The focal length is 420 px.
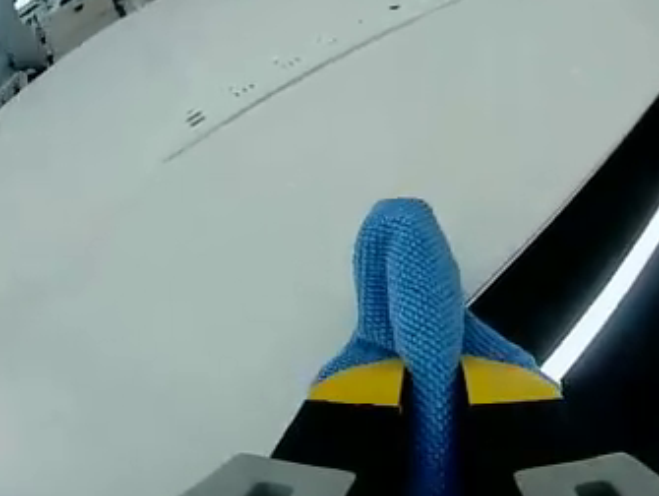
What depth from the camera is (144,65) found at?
41.1cm

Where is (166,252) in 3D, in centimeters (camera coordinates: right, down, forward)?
(-8.9, 0.5, 21.4)

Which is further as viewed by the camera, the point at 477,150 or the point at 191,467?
the point at 477,150

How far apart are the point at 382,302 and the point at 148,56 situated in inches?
17.95

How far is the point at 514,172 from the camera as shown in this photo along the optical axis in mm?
177

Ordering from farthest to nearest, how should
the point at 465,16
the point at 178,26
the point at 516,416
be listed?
the point at 178,26 > the point at 465,16 > the point at 516,416

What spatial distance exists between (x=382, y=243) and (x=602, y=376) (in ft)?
0.282

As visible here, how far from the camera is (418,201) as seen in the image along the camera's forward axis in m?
0.137

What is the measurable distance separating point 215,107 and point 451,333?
10.05 inches

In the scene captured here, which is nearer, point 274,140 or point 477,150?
point 477,150

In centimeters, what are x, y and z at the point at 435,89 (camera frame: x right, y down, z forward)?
(6.2, -9.5, 23.1)

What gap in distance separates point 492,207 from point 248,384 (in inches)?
4.97

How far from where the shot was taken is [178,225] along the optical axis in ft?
0.734

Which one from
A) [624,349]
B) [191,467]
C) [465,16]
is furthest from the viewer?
[465,16]

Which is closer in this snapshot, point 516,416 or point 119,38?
point 516,416

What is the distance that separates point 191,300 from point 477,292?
0.127 meters

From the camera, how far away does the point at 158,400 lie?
0.162 m

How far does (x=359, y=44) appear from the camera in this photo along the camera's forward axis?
11.56 inches

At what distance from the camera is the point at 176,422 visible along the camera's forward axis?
0.154 metres

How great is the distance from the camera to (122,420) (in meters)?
0.161

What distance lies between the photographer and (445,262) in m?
0.118

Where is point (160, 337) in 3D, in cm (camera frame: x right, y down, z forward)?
(-8.0, 4.4, 18.2)

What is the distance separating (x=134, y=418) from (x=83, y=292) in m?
0.093
